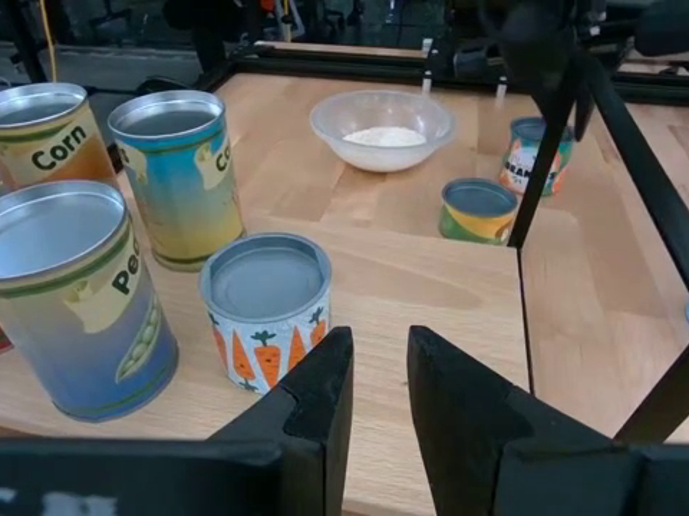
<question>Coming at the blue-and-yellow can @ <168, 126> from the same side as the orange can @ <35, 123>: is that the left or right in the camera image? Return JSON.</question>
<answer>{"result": "left"}</answer>
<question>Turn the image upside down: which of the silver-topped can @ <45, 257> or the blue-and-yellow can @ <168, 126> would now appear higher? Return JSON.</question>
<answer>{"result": "the silver-topped can"}</answer>
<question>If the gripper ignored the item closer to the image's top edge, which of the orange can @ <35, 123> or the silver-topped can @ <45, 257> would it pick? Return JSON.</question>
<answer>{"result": "the silver-topped can"}</answer>
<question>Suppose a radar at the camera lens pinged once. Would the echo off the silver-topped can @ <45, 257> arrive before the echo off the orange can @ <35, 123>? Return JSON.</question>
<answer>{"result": "yes"}</answer>
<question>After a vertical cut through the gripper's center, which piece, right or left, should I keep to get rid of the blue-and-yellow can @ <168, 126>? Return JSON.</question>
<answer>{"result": "right"}</answer>
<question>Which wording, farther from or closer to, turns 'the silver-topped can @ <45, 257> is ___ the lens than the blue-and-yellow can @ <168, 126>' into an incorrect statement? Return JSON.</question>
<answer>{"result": "farther from"}</answer>
